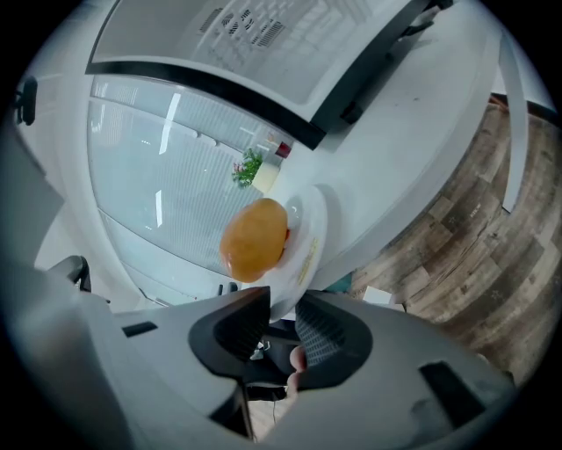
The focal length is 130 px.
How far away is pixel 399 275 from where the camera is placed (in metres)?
0.53

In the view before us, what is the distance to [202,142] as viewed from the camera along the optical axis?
20.87 inches

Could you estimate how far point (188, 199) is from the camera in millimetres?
713

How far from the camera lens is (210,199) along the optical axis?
0.72 meters

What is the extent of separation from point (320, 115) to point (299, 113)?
0.066 ft

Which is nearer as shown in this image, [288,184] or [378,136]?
[378,136]

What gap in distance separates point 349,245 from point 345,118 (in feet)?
0.49

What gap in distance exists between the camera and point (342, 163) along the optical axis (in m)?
0.12

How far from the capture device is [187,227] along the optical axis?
2.766 feet

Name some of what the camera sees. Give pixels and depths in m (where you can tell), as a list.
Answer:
- plate (313, 231)
- bun (255, 239): 0.110 m

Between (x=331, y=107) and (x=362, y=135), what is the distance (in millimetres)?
41

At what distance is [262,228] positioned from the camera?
0.11 meters

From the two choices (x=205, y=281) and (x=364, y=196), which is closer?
(x=364, y=196)

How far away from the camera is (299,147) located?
367 millimetres

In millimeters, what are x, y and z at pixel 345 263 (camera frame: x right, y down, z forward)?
(47, 30, 89)

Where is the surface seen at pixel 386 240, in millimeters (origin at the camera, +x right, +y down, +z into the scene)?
(70, 12, 75)

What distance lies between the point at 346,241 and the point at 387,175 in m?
0.05

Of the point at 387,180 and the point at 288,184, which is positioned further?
the point at 288,184
